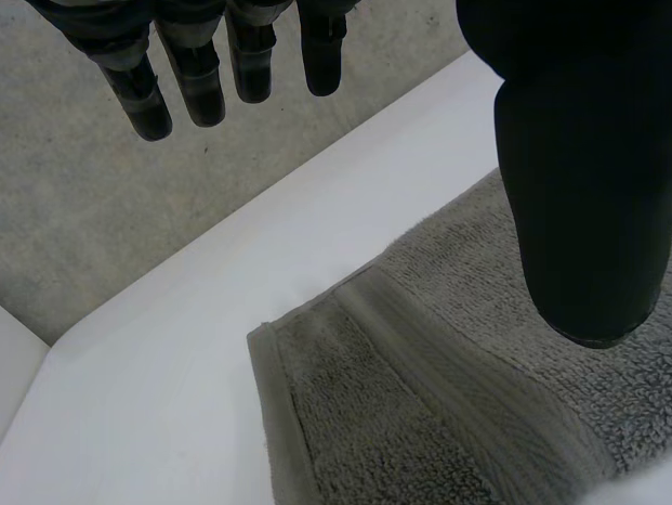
How far is point (x=33, y=270) from me, looking through this camera? Answer: ~60.1 centimeters
Say the depth of point (x=179, y=335). Answer: ~39.5 centimeters
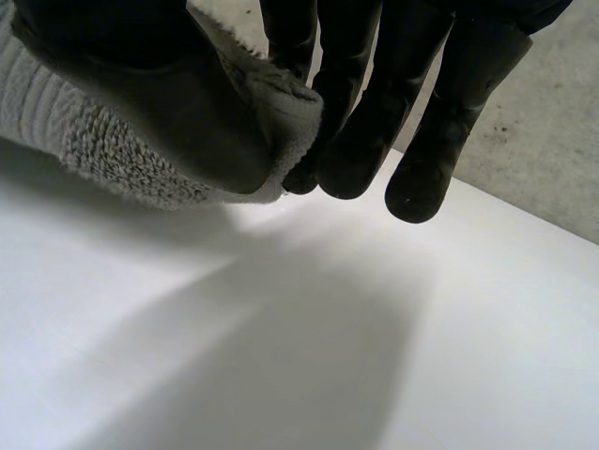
How far is point (x=549, y=248) from me, looking through this camera? Answer: ~36.4 centimeters
Say the depth of point (x=524, y=150). Answer: ~44.6 centimeters
